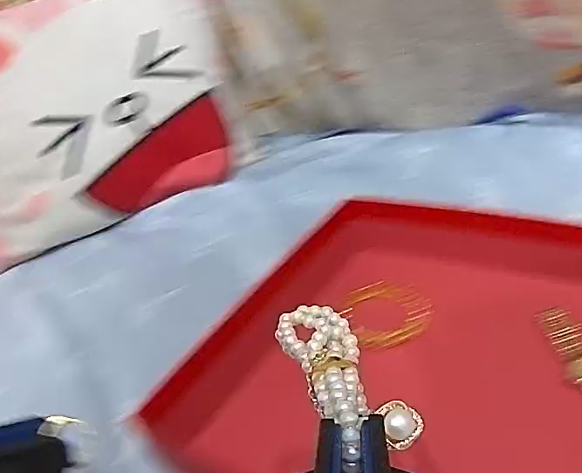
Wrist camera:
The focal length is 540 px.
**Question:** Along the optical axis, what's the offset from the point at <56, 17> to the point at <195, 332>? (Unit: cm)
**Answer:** -17.6 centimeters

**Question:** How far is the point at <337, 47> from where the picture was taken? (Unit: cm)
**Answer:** 55.7 centimeters

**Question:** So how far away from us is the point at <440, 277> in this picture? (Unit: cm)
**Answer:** 38.1 centimeters

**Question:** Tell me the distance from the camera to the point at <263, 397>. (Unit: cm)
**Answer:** 32.6 centimeters

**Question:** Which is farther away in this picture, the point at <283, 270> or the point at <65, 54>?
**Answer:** the point at <65, 54>

